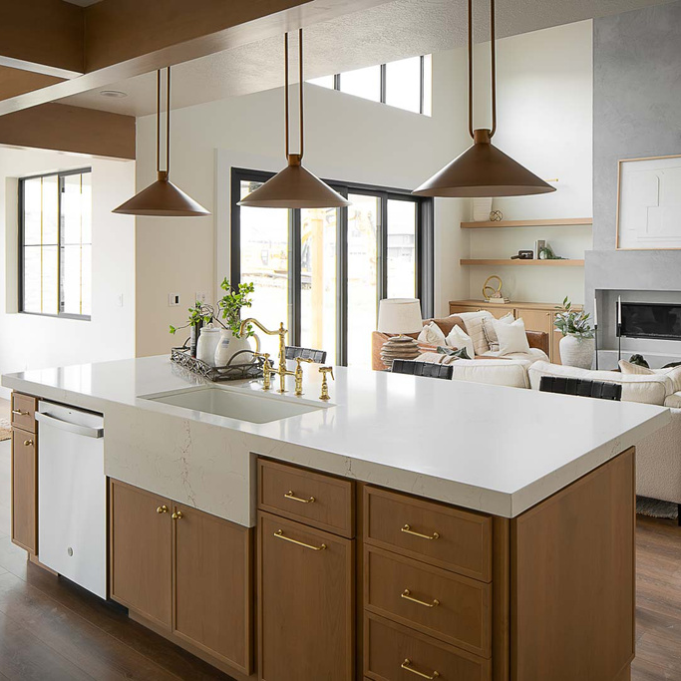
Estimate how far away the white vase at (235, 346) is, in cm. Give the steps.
Edge pixels: (216, 349), (252, 349)
Physical size ~ 16.3 cm
Size in pixels = 252 - 216 = 36 px
Focal length ~ 720 px
Depth = focal length * physical size / size in pixels = 720 * 16.3 / 36 = 326.0 cm
